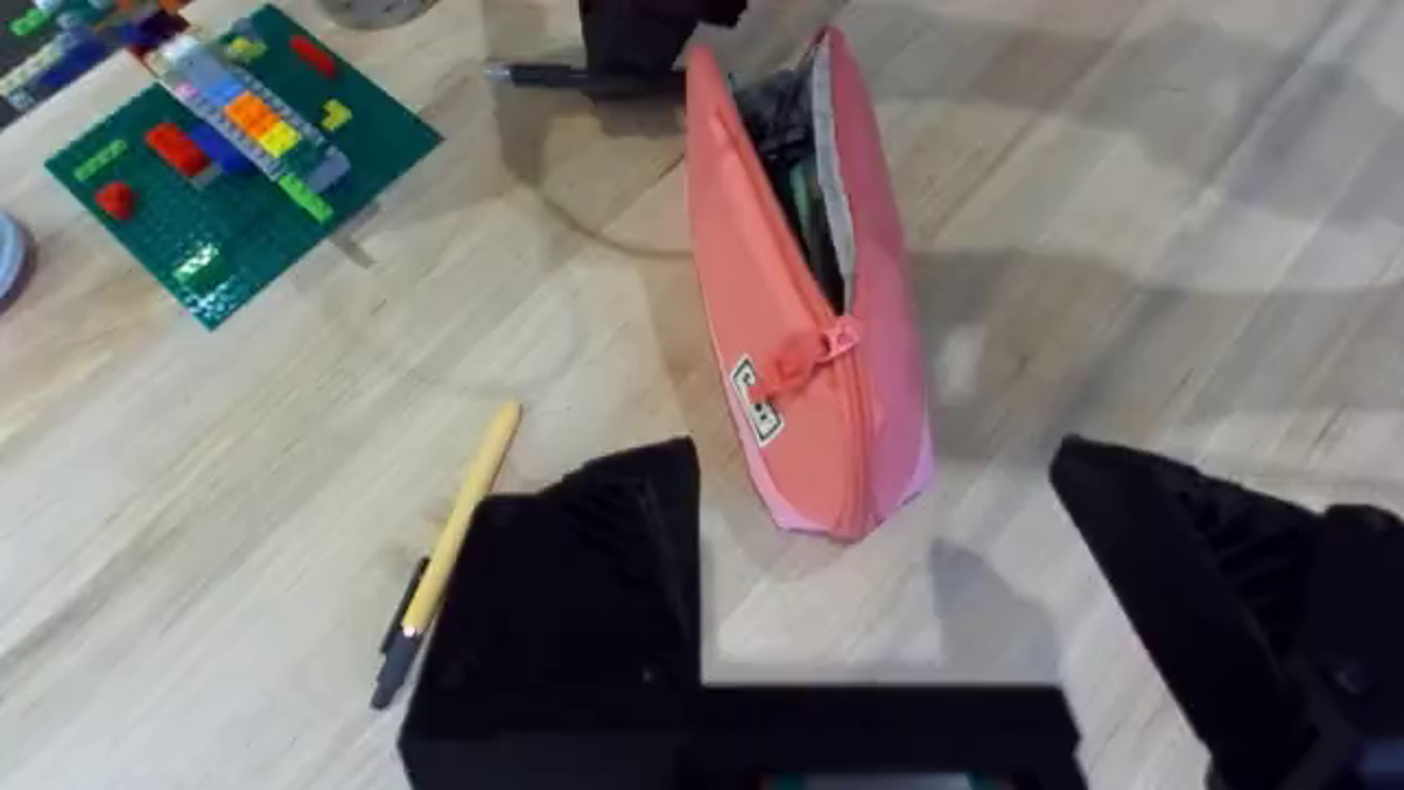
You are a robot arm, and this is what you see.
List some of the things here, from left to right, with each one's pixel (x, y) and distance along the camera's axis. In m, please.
1. colorful lego brick: [86, 53]; 0.377 m
2. colorful lego brick: [117, 200]; 0.428 m
3. colorful lego brick: [167, 139]; 0.428 m
4. colorful lego brick: [196, 271]; 0.412 m
5. colorful lego brick: [211, 141]; 0.429 m
6. green lego baseplate: [216, 244]; 0.424 m
7. colorful lego brick: [227, 88]; 0.389 m
8. colorful lego brick: [244, 49]; 0.471 m
9. colorful lego brick: [244, 110]; 0.386 m
10. colorful lego brick: [281, 137]; 0.383 m
11. colorful lego brick: [295, 187]; 0.375 m
12. colorful lego brick: [308, 51]; 0.467 m
13. colorful lego brick: [336, 165]; 0.388 m
14. yellow pen: [400, 648]; 0.341 m
15. black pen: [521, 73]; 0.455 m
16. pink pencil case: [825, 424]; 0.300 m

